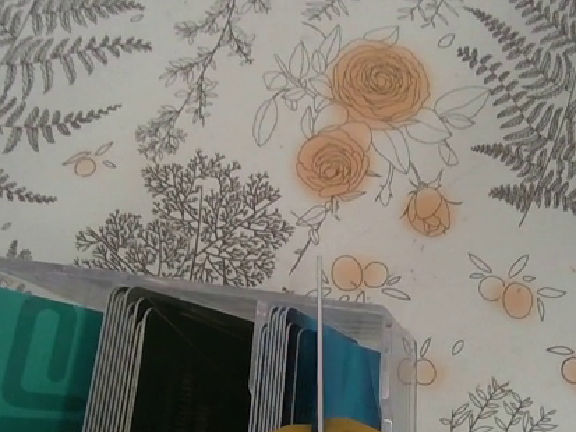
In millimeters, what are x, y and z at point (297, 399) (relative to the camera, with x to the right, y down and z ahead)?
(2, 42, 125)

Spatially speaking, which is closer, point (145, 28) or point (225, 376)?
point (225, 376)

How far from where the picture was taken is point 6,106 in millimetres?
211

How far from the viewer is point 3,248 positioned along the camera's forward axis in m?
0.19

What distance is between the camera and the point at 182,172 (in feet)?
0.67

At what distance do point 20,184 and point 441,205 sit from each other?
15.3 centimetres

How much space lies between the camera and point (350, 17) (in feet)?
0.76

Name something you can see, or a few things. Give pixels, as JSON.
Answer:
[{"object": "clear plastic box", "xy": [187, 372]}, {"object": "thin credit card", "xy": [320, 330]}]

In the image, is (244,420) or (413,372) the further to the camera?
(413,372)

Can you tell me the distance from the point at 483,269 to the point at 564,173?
0.175 ft

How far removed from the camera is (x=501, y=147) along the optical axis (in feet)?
0.70

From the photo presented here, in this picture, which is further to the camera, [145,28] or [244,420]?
[145,28]

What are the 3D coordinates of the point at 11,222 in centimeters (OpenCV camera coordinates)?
(-9.6, 0.2, 19.5)

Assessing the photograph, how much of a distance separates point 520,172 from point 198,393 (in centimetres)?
14.9

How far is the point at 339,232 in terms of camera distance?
19.7cm

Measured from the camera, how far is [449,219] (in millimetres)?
200

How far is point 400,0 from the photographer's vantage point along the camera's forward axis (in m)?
0.24

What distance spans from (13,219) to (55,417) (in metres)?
0.10
